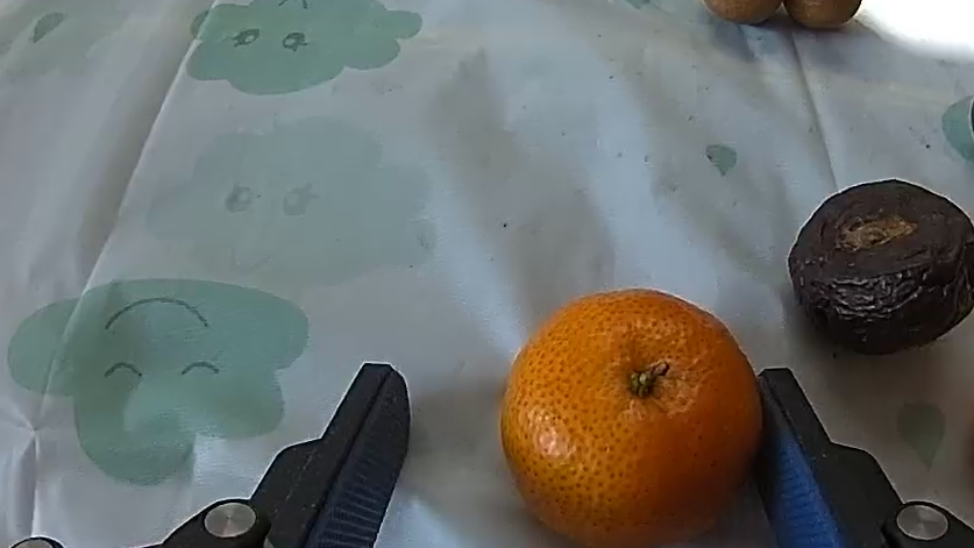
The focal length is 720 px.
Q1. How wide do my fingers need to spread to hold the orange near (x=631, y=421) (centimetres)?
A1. 3.9 cm

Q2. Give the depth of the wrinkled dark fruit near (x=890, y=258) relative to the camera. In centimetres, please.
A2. 11.6 cm

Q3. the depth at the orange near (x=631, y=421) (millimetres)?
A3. 95 mm

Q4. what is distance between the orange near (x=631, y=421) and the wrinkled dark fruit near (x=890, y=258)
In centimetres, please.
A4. 5.5 cm

